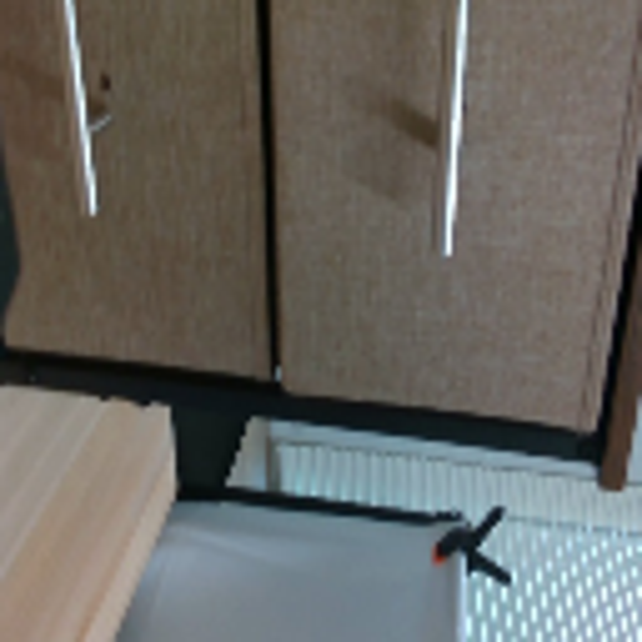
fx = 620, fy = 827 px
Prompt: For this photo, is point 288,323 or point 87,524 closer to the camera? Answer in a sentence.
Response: Comparing point 288,323 with point 87,524, the nearer to the camera is point 288,323.

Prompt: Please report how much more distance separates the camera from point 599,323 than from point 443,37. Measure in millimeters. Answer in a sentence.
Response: The extra depth of point 599,323 over point 443,37 is 51 millimetres.

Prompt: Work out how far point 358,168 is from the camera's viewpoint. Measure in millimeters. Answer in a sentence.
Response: Seen from the camera, point 358,168 lies at a depth of 341 millimetres.

